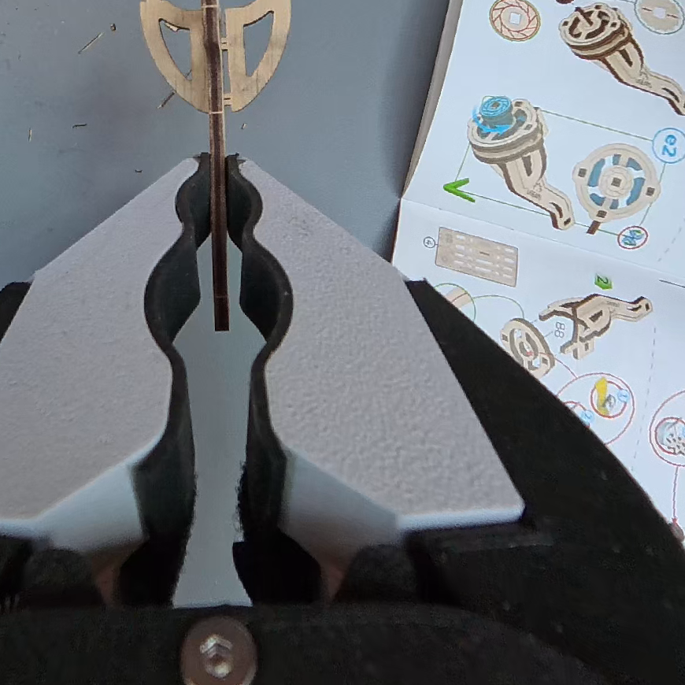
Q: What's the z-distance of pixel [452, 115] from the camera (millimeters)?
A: Its depth is about 181 mm.
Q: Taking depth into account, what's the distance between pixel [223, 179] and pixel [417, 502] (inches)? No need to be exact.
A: approx 3 in
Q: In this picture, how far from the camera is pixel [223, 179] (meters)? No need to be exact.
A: Estimated at 0.12 m.
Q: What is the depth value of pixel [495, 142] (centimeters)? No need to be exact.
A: It's 18 cm away.
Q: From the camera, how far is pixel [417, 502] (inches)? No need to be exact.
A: I'd estimate 3 in.
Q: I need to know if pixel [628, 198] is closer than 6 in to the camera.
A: No.
